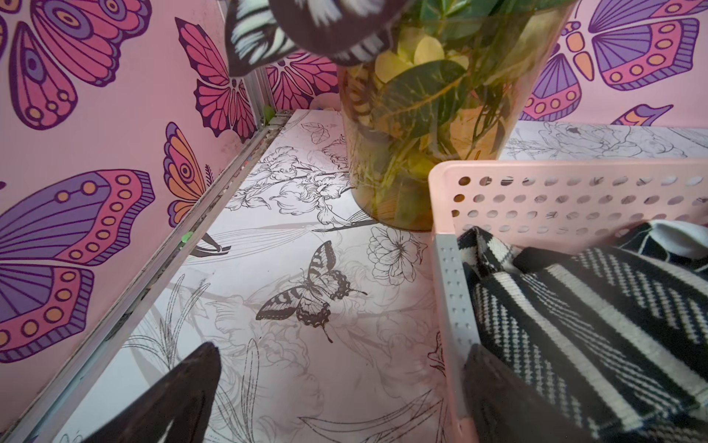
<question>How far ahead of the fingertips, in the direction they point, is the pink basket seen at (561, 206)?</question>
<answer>around 0.109 metres</answer>
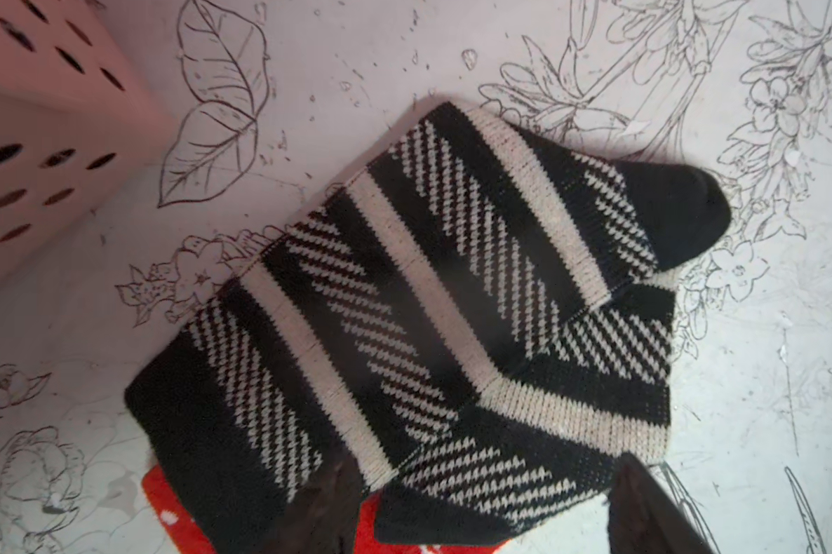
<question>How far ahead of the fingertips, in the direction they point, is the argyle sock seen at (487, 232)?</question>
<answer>around 0.065 metres</answer>
